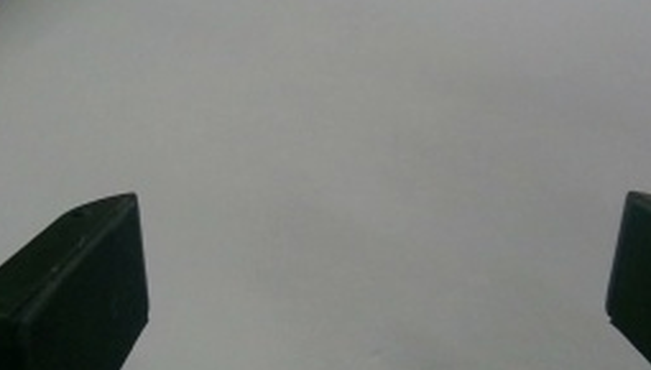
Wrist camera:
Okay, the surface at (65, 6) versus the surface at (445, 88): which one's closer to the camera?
The surface at (445, 88)

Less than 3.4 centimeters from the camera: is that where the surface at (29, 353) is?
No

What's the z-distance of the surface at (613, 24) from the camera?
21.1 centimeters

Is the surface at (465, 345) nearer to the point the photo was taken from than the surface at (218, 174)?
Yes

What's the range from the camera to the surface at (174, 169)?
22.4 centimeters

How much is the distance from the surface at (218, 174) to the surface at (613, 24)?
16.2 centimeters

